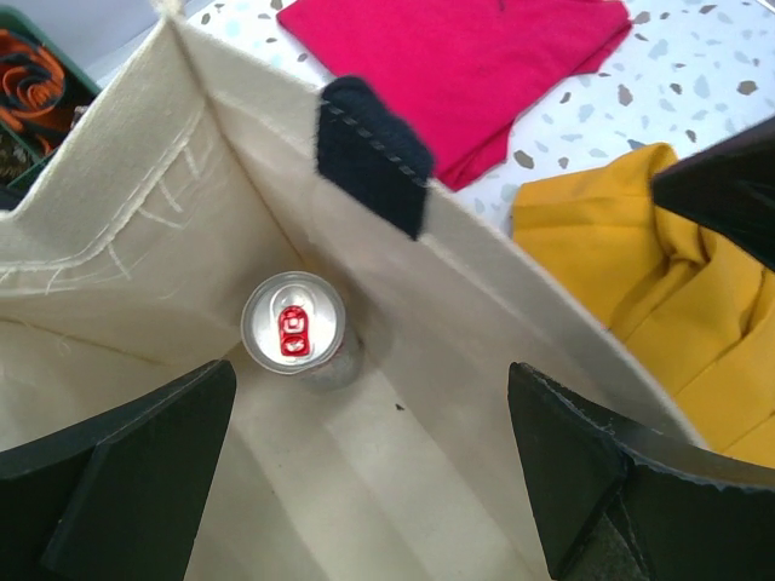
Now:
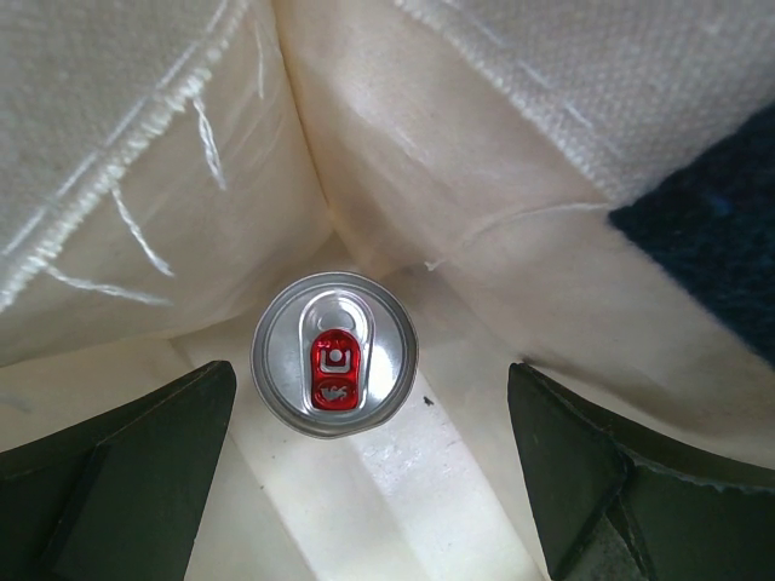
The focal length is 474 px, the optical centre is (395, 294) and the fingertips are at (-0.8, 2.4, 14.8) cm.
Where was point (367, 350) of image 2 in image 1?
[312, 317]
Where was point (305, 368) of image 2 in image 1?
[276, 332]
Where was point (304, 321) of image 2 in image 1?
[273, 304]
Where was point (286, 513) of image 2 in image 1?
[293, 514]
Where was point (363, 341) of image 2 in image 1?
[310, 312]
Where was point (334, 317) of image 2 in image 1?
[292, 300]
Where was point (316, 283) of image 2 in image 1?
[280, 281]
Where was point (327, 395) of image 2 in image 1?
[290, 347]
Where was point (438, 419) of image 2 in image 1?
[410, 423]
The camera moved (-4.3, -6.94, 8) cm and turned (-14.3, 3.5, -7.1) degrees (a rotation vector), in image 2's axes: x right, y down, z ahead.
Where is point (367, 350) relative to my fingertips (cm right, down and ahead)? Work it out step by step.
Same point in image 1: (312, 317)
Lens distortion: small
With the camera's turn undone = (312, 317) rotated by (14.3, -3.5, 7.1) degrees = (285, 184)
Shift in y = 184 - 350 = -166 px
Pixels from centre = 184 - 294 = -110 px
Depth = (focal length * move down - pixels from centre * move ahead) / shift = (474 * (-6.94) - (-110) * 8) / (-166) = (-3289.56 - (-880)) / (-166) = -2409.56 / (-166) = 14.5 cm
Right of the camera = (x - centre x) * depth / focal length = (367 - 395) * 14.5 / 474 = -0.9 cm
Down from the camera = (y - centre y) * depth / focal length = (350 - 294) * 14.5 / 474 = 1.7 cm
Offset = (right, down, depth) - fingertips = (-0.9, 1.7, 14.5) - (-0.8, 2.4, 14.8) = (-0.1, -0.7, -0.3) cm
Would the fingertips close on that exact spot? yes
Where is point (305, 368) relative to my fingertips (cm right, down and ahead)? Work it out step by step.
Same point in image 1: (276, 332)
Lens distortion: small
With the camera's turn undone = (276, 332) rotated by (14.3, -3.5, 7.1) degrees = (246, 195)
Shift in y = 195 - 368 = -173 px
Pixels from centre = 195 - 294 = -99 px
Depth = (focal length * move down - pixels from centre * move ahead) / shift = (474 * (-6.94) - (-99) * 8) / (-173) = (-3289.56 - (-792)) / (-173) = -2497.56 / (-173) = 14.4 cm
Right of the camera = (x - centre x) * depth / focal length = (305 - 395) * 14.4 / 474 = -2.7 cm
Down from the camera = (y - centre y) * depth / focal length = (368 - 294) * 14.4 / 474 = 2.2 cm
Offset = (right, down, depth) - fingertips = (-2.7, 2.2, 14.4) - (-0.8, 2.4, 14.8) = (-1.9, -0.2, -0.4) cm
Would the fingertips close on that exact spot? yes
